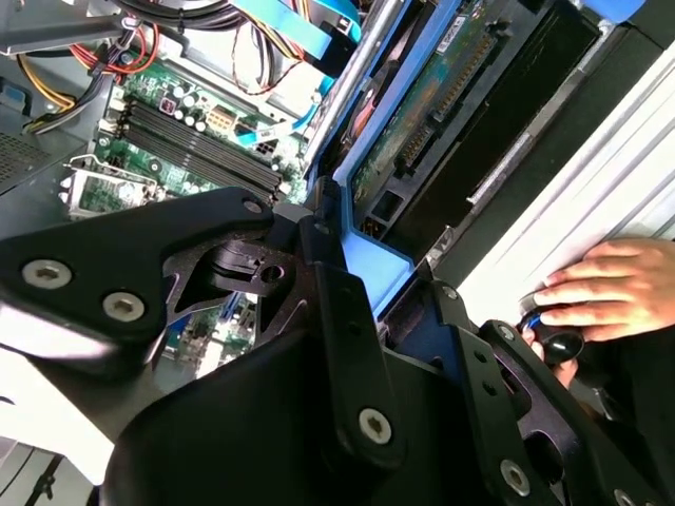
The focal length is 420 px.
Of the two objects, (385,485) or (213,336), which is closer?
(385,485)

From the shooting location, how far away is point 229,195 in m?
0.109

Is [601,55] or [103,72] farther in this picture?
[103,72]

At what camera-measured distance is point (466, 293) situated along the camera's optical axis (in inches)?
17.48

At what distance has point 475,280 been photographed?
1.432 ft

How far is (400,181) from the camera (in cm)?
13.0

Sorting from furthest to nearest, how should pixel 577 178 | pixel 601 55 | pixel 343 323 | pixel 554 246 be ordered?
pixel 554 246
pixel 577 178
pixel 601 55
pixel 343 323

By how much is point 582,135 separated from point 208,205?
0.168 metres

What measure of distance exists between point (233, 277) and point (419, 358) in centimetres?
5.3

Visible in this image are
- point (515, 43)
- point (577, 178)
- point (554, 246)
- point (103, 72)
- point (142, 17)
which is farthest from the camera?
point (554, 246)

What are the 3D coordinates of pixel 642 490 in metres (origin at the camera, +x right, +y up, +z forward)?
(0.061, -0.048, 0.083)

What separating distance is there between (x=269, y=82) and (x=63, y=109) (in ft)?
0.505

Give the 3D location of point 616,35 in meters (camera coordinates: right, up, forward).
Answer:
(0.112, 0.087, 0.165)

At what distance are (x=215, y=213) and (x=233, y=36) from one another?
0.266 meters

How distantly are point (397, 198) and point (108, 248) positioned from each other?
0.085m

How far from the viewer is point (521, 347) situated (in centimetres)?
11.6

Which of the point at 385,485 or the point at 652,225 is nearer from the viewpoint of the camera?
the point at 385,485

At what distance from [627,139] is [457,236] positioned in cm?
25.7

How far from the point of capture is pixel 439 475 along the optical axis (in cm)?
7.0

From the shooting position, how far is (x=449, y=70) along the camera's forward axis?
11.7cm

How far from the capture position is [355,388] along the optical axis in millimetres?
69

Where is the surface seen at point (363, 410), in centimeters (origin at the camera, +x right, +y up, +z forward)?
(0.4, -2.5, 6.6)

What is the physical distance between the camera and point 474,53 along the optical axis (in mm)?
112
